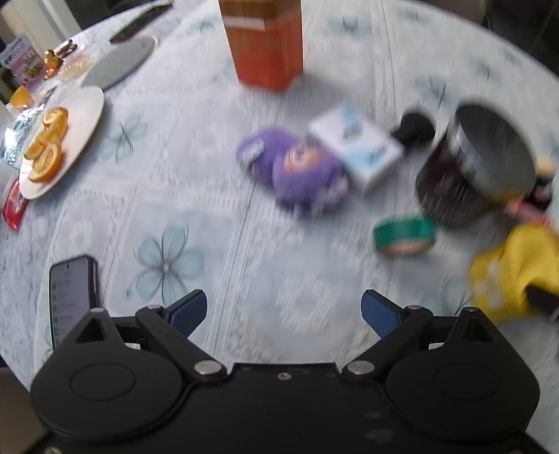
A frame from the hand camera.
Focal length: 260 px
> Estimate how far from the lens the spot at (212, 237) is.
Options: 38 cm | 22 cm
22 cm
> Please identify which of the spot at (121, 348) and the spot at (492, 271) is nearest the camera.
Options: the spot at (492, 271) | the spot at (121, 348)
the spot at (121, 348)
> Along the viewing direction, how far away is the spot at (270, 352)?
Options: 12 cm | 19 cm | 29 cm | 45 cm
19 cm
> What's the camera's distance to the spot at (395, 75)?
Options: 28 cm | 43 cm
28 cm
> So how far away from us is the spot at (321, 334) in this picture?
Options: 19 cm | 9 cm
19 cm
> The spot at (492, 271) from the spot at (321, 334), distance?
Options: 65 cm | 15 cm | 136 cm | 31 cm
15 cm
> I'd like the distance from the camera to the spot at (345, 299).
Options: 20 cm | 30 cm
20 cm
